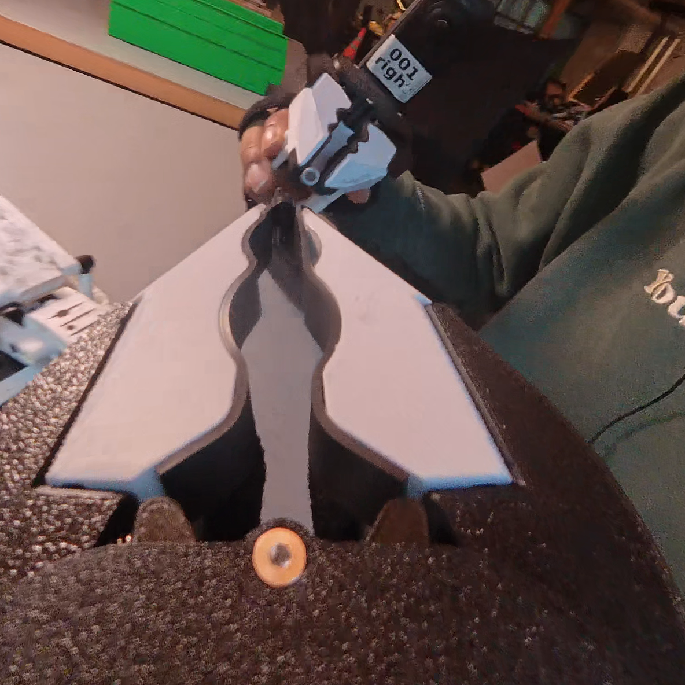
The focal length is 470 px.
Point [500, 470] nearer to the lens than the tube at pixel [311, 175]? Yes
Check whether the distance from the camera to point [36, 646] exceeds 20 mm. Yes
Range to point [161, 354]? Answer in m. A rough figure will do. Roughly 0.08 m
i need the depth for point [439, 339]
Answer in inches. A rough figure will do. Roughly 4 in
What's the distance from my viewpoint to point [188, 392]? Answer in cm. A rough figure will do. Roughly 8 cm
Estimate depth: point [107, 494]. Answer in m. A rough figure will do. Roughly 0.06 m
